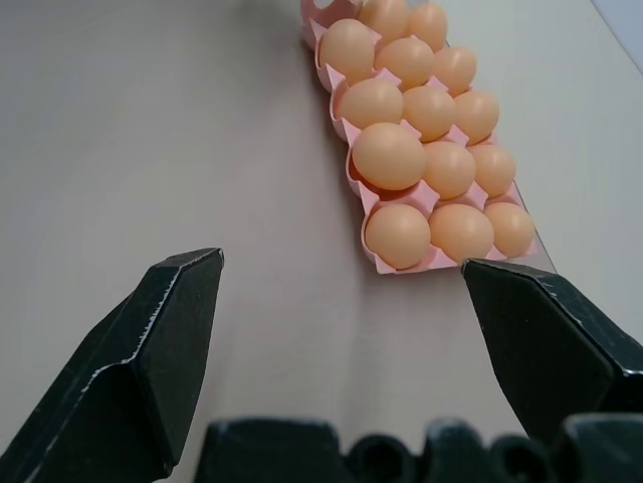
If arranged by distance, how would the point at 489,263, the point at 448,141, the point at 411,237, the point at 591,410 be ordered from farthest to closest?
the point at 448,141 > the point at 411,237 > the point at 489,263 > the point at 591,410

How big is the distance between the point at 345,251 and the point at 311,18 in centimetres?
18.4

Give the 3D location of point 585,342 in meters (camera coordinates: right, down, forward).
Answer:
(0.042, 0.016, 0.061)

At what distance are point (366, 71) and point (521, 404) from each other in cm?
26.4

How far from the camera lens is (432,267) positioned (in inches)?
9.54

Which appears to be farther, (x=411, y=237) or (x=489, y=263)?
(x=411, y=237)

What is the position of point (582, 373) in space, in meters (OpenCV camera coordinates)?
(0.042, 0.021, 0.062)

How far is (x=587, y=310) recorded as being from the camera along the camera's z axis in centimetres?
6.5

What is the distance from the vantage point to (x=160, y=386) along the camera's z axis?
6.2 cm

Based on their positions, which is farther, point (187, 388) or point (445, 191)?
point (445, 191)

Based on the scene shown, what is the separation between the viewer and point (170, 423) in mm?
65

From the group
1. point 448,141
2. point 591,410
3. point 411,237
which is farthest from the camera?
point 448,141

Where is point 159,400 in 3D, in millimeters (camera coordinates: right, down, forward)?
(-24, 25, 61)

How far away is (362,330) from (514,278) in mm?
159

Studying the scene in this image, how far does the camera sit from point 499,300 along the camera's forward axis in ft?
0.275

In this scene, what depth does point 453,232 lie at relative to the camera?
247 mm

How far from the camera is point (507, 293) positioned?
0.265 feet

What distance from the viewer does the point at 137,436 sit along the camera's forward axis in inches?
2.39

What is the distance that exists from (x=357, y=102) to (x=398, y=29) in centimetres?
10.9

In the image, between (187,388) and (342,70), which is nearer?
(187,388)

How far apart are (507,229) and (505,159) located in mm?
53

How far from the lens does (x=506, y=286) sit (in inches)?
3.18
